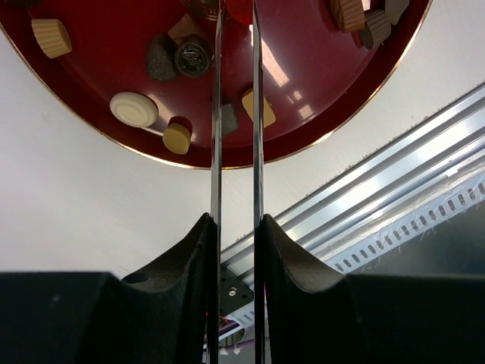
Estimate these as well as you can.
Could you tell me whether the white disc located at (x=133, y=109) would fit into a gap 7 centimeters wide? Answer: Yep
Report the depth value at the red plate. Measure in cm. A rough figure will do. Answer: 25 centimeters
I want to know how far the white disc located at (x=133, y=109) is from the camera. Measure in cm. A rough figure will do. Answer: 24 centimeters
